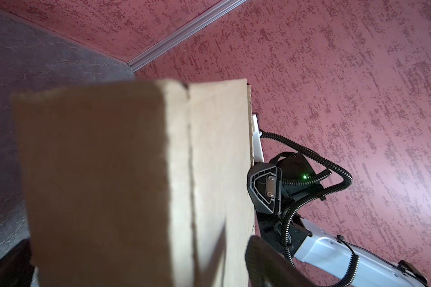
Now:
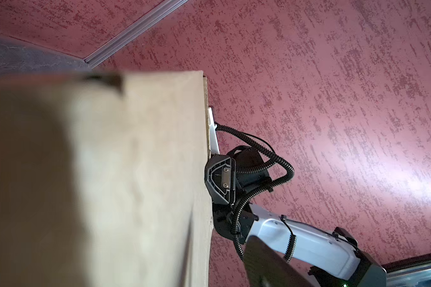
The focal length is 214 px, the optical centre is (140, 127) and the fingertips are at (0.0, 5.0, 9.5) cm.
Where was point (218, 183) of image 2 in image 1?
[262, 191]
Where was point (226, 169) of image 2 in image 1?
[271, 178]
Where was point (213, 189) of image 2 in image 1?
[256, 197]
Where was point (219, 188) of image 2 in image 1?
[263, 197]
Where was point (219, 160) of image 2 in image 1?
[263, 168]
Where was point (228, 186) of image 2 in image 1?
[273, 195]
